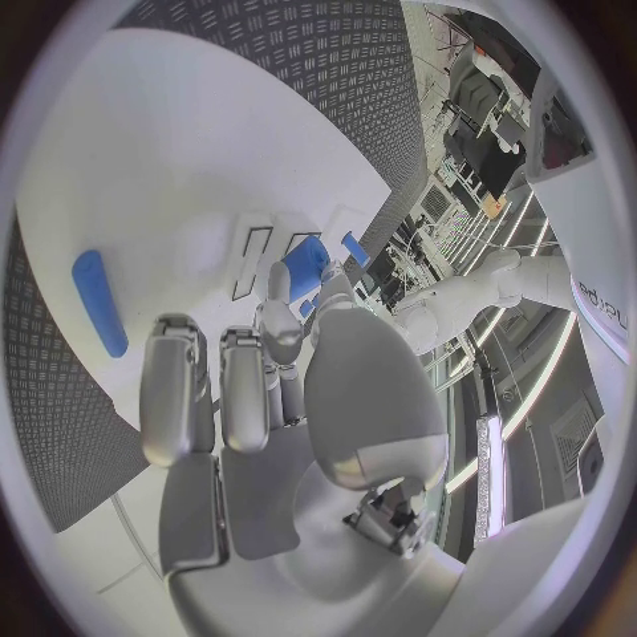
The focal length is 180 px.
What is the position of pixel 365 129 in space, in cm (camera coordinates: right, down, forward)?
(4.7, -13.5, 12.2)

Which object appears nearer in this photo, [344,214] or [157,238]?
[157,238]

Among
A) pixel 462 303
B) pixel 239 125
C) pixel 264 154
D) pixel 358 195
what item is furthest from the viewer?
pixel 462 303

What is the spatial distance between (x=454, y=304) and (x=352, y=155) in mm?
339

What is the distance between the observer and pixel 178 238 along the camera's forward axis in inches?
2.91

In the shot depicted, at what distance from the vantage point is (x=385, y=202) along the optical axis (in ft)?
0.95

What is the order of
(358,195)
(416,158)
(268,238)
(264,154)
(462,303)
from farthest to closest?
(462,303) > (416,158) > (358,195) > (268,238) > (264,154)

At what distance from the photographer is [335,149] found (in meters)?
0.12

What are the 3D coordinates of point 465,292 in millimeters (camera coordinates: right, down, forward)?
(337, -45, 311)

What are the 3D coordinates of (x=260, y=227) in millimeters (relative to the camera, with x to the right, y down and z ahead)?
(-32, -45, 103)

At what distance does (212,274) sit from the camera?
11.0 centimetres

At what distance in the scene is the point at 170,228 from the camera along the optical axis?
67 mm

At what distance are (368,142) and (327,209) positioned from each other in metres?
0.07

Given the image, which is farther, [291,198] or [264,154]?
[291,198]

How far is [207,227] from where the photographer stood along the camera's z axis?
0.09 metres

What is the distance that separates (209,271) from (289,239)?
60 millimetres

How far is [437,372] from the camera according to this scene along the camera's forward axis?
2568mm

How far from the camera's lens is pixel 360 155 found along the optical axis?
14.4 centimetres

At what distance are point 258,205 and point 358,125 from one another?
0.10 meters

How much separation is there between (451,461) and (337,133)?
2996 mm

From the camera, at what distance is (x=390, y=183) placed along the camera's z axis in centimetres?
25.0

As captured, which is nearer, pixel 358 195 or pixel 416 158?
pixel 358 195

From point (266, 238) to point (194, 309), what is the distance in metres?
0.07
